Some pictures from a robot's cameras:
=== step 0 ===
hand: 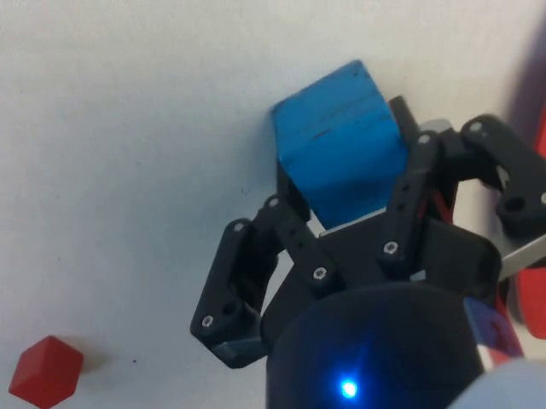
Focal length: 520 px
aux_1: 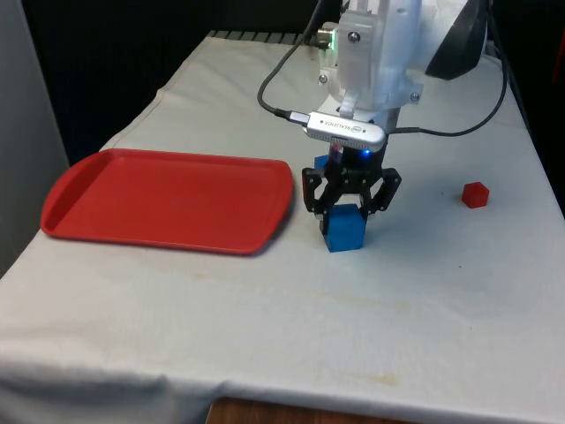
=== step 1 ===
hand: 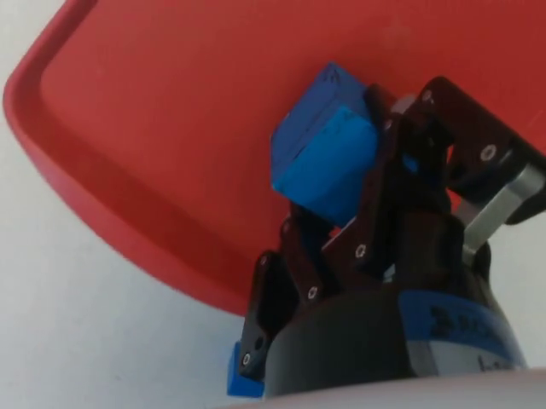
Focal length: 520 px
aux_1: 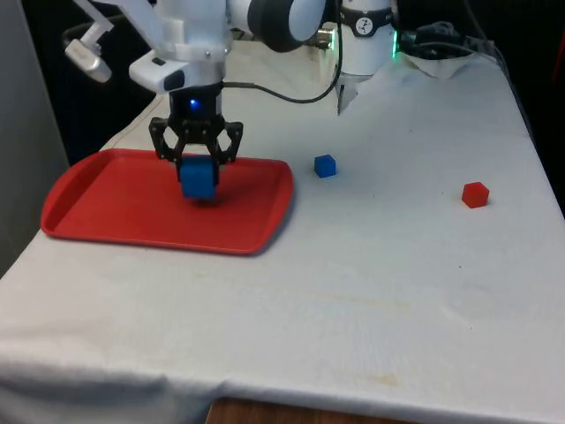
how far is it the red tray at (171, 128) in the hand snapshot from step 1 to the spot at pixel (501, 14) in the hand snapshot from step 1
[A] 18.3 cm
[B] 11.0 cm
[A]
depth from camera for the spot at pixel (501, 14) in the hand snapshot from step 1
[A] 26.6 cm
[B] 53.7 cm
[A]
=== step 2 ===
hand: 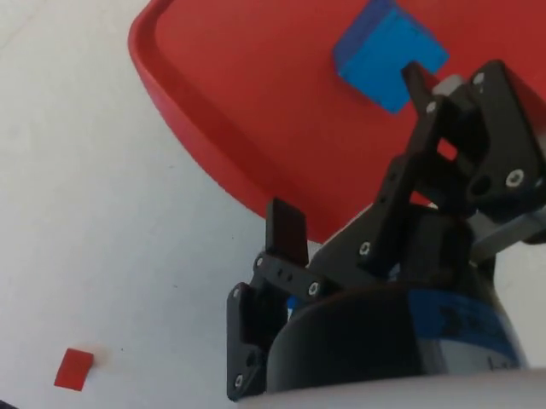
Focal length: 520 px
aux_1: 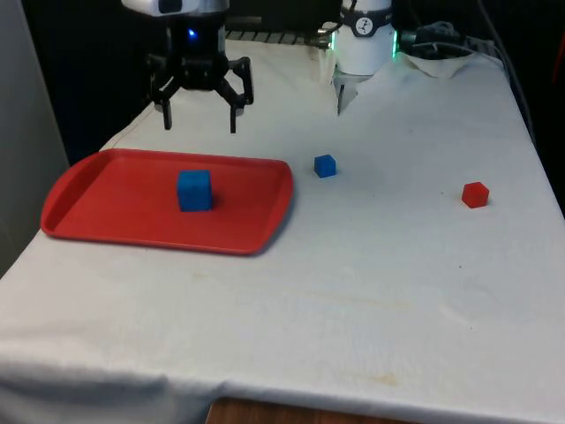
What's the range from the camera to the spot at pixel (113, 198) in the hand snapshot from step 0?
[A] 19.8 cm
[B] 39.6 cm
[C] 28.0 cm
[C]
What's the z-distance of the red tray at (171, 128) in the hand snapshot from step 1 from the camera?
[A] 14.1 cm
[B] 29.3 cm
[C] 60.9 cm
[B]
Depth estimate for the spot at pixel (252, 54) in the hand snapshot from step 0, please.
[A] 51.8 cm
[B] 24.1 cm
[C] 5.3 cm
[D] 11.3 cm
[B]
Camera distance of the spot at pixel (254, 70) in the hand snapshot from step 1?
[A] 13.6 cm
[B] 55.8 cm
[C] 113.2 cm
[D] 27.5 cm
[D]
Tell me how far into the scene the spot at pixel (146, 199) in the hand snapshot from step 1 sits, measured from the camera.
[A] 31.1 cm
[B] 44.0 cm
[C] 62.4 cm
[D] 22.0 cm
[A]
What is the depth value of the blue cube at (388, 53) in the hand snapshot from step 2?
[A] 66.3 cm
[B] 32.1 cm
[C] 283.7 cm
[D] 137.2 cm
[B]
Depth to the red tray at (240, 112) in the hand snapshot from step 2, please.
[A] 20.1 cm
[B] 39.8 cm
[B]
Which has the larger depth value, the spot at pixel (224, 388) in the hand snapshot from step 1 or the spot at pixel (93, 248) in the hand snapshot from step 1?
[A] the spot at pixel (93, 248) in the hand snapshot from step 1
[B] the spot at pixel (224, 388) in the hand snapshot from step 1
[B]
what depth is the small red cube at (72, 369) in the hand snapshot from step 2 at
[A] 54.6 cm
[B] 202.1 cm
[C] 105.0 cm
[A]
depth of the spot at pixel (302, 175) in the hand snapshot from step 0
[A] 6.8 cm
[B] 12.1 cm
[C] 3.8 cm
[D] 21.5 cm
[D]
